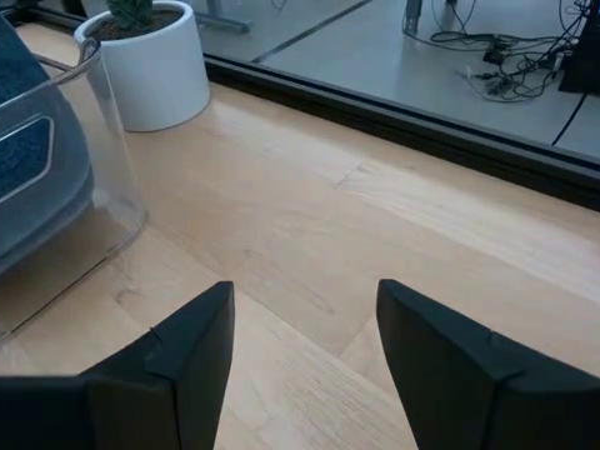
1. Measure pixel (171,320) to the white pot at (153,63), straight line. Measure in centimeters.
27.2
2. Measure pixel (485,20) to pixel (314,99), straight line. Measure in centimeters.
192.8
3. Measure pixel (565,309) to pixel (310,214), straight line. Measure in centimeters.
13.5
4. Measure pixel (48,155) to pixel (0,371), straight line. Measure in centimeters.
10.9
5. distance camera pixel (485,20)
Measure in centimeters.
187.8
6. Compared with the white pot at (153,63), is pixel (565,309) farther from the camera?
nope
